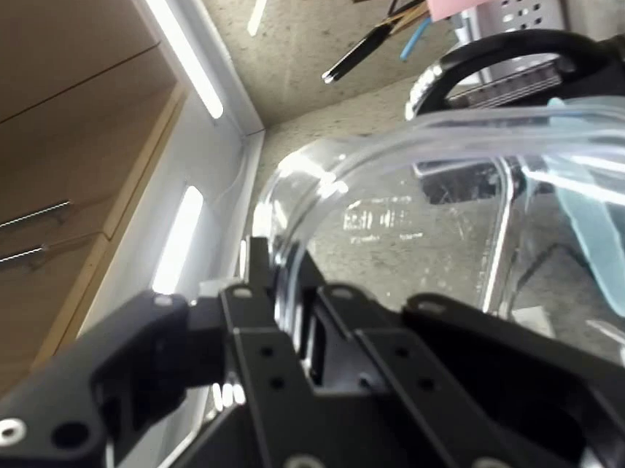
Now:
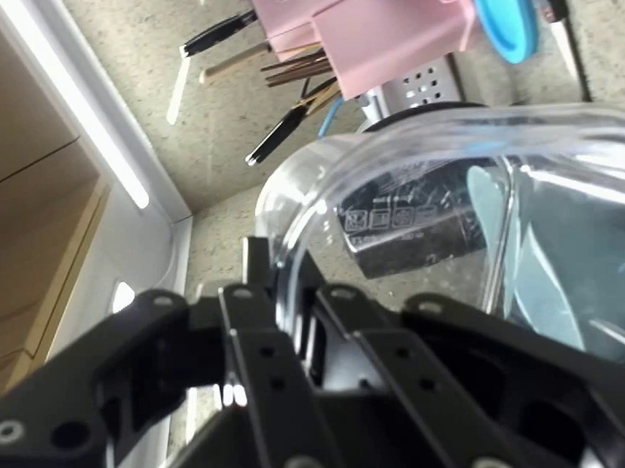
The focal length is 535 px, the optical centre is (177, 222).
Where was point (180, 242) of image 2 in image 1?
[250, 154]
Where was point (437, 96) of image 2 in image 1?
[538, 22]
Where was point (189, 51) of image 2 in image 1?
out of view
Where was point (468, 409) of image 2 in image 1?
on the gripper
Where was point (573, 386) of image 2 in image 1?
on the gripper
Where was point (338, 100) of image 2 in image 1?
[426, 21]
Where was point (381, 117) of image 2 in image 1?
[469, 39]
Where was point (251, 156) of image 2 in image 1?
[328, 74]
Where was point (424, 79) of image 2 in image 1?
[526, 2]
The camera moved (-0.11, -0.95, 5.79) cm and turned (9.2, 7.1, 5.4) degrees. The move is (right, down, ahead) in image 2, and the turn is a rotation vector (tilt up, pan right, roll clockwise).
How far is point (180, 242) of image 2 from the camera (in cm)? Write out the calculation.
Match in image 1: (250, 154)
Lens distortion: small
Without the rotation = (250, 154) rotated by (-9.2, -7.1, -5.4) degrees = (180, 237)
Disparity in y = 237 - 242 = -5 px, too small to triangulate
Depth by eye ≈ 118.0 cm
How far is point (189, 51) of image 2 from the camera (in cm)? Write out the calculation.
Match in image 1: out of view, so can't triangulate
Depth by eye ≈ 80.0 cm
